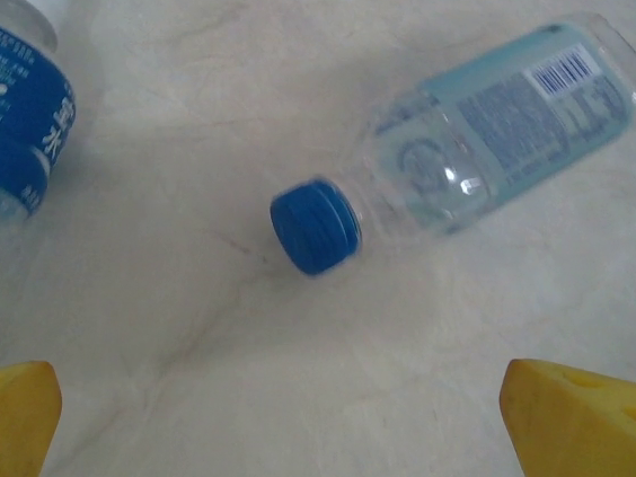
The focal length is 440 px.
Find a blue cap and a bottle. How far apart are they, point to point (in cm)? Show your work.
Blue cap: pixel (316, 223), depth ≈ 14.6 cm
Bottle: pixel (464, 143), depth ≈ 14.8 cm
Offset across the image ≈ 5.6 cm
Depth offset = 14.8 - 14.6 = 0.2 cm
Distance = √(offset across the image² + depth offset²) = √(5.6² + 0.2²) = 5.6 cm
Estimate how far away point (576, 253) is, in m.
0.207
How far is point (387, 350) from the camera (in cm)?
17.8
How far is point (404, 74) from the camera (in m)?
0.225
